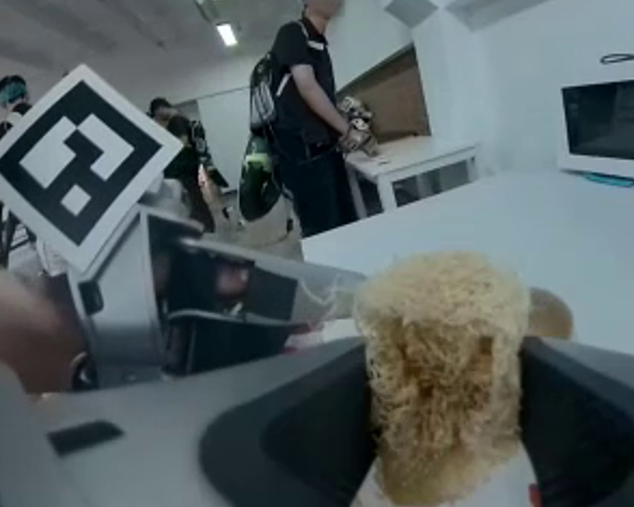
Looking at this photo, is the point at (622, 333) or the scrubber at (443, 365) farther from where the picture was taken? point at (622, 333)
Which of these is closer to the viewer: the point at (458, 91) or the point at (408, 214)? point at (408, 214)
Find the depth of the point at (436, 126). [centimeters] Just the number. 177.5
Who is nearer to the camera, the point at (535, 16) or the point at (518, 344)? point at (518, 344)
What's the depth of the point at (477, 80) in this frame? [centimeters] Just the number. 140.7
